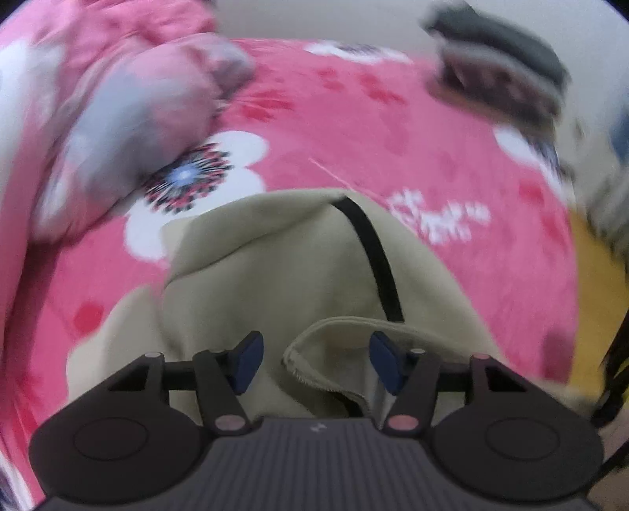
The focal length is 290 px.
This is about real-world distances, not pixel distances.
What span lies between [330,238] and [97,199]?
0.324 meters

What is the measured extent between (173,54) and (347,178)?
306 millimetres

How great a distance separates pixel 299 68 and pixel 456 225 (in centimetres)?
46.8

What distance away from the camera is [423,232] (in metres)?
0.300

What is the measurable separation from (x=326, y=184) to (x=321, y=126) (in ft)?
0.420

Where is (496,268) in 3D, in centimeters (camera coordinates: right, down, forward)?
(19.6, -0.3, 27.5)

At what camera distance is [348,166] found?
1.160 ft

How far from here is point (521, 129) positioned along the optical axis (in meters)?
0.388

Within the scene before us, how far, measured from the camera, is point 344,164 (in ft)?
1.168

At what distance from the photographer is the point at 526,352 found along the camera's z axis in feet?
0.760

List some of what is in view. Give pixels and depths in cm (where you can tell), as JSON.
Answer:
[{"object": "pink floral bedspread", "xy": [451, 157], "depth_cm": 35.9}, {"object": "beige hooded jacket", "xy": [275, 275]}]

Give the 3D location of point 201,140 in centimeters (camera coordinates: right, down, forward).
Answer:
(-16.3, -18.9, 38.2)

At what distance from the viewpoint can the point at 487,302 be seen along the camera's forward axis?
26.0 centimetres

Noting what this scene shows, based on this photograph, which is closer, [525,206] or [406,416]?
[406,416]

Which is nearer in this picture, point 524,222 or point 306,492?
point 306,492

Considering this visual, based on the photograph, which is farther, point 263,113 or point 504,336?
point 263,113

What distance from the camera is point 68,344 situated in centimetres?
24.7

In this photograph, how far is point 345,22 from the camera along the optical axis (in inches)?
42.35
